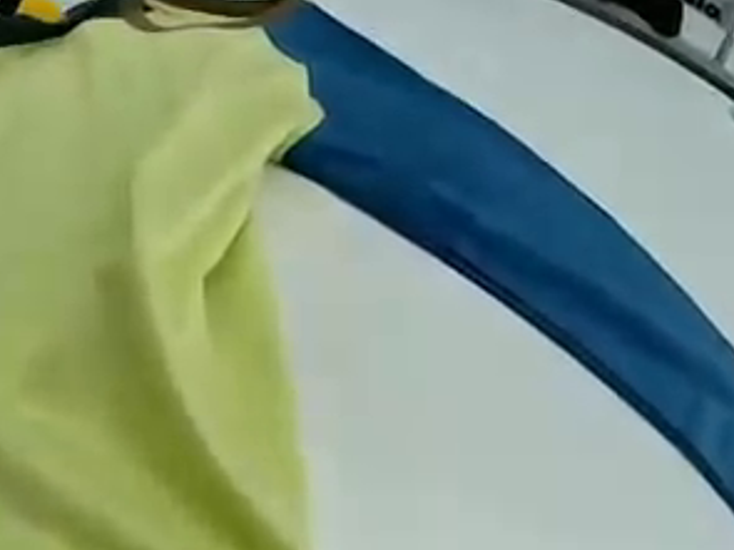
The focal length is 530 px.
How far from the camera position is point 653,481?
0.159 m

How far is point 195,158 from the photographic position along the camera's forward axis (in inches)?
7.18

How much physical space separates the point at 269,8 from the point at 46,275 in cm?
29.2

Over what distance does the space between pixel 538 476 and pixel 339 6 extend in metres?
0.445

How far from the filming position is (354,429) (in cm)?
14.6

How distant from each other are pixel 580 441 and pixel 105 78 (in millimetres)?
273

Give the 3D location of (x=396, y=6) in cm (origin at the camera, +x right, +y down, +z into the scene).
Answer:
(4.4, -27.9, 49.2)

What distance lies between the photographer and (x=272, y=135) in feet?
0.704

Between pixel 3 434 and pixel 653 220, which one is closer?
pixel 3 434

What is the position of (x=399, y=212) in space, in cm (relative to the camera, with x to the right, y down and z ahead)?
(1.4, -2.6, 22.0)

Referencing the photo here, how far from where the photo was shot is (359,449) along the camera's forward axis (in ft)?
0.465

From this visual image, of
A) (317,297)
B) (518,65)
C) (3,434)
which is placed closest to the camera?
(3,434)

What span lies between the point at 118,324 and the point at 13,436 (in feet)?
0.147

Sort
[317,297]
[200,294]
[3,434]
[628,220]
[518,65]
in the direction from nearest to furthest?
[3,434] → [200,294] → [317,297] → [628,220] → [518,65]

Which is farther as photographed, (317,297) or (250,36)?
(250,36)

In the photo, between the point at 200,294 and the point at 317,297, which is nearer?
the point at 200,294

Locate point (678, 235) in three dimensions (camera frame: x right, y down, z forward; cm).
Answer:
(19.7, -3.7, 29.1)

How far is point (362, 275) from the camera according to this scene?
0.631 feet

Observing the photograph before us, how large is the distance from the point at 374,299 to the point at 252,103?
0.106m

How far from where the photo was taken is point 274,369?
0.493ft

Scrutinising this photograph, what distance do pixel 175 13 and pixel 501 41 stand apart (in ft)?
1.005

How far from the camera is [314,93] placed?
0.897 ft

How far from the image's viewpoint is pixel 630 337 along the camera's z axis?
0.203 metres
